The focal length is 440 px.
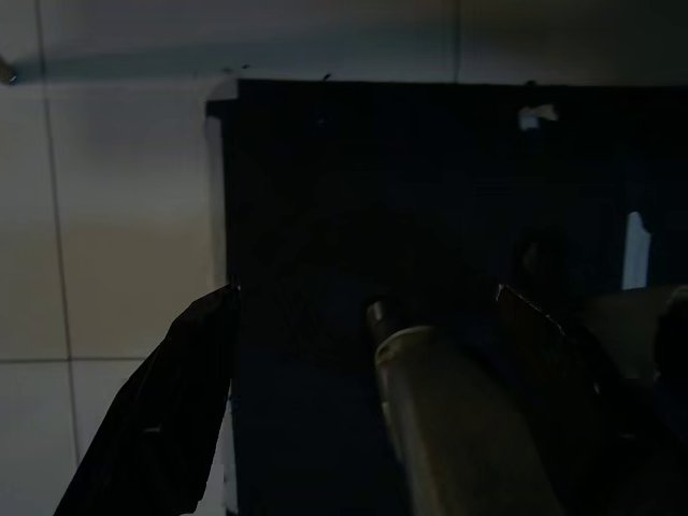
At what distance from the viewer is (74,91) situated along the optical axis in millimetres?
563

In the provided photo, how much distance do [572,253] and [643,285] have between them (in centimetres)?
11.8

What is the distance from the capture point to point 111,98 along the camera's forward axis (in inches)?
22.28

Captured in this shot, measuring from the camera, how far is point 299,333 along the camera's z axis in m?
0.595

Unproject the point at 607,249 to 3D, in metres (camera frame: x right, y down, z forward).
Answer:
(0.363, -0.010, 0.611)

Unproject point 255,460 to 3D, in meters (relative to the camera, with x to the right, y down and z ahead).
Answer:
(-0.131, 0.288, 0.618)

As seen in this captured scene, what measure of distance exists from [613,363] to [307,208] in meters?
0.524

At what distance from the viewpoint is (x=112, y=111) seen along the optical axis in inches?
22.34

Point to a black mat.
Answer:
(430,183)

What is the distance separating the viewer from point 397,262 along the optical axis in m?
0.594

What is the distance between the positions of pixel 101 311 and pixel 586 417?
0.646 metres

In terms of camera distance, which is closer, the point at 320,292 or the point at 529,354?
the point at 529,354

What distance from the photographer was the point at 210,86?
56.8 cm

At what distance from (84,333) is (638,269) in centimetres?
77.7

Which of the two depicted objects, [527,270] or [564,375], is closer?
[564,375]

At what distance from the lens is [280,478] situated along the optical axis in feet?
2.039

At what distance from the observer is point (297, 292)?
23.25 inches
